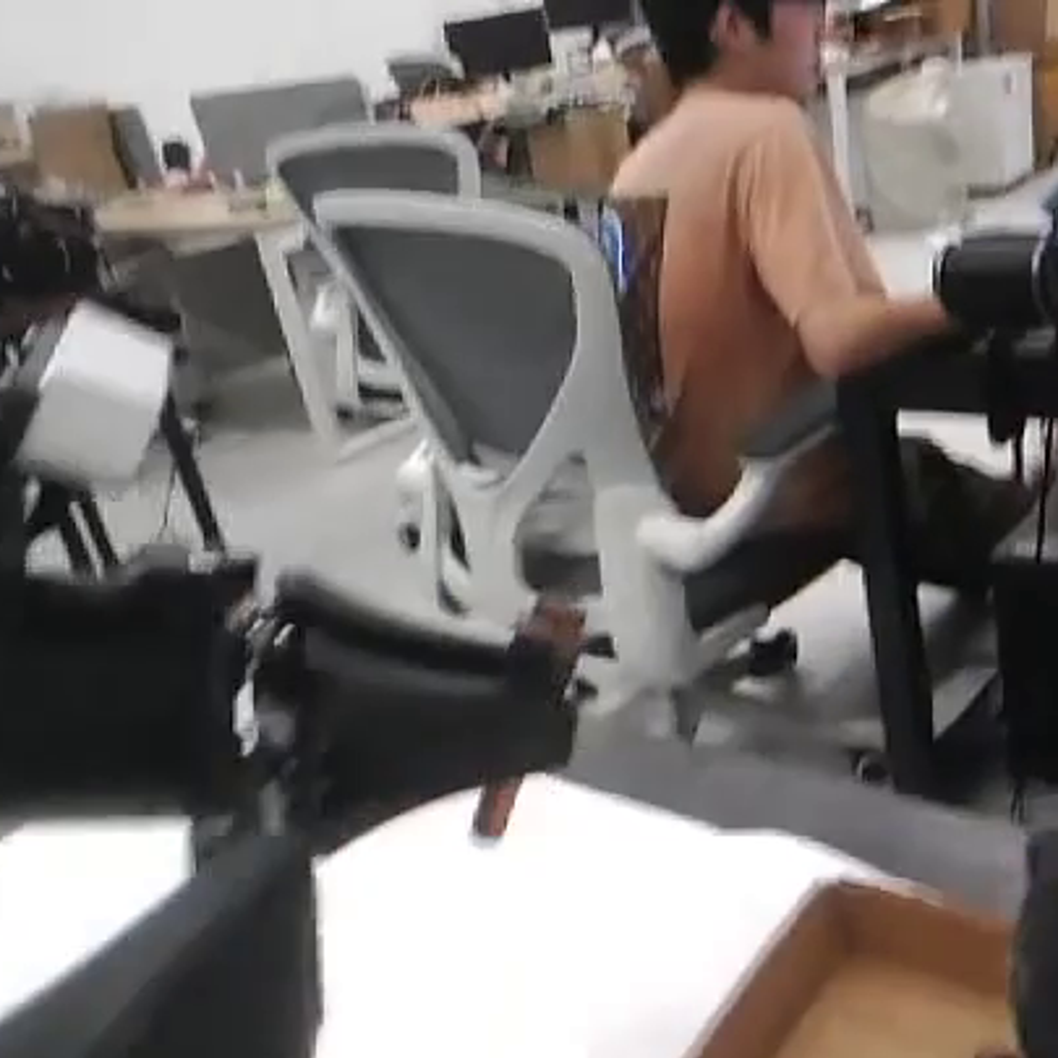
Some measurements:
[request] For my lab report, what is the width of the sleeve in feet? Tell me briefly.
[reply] The sleeve is approximately 0.4 feet in width.
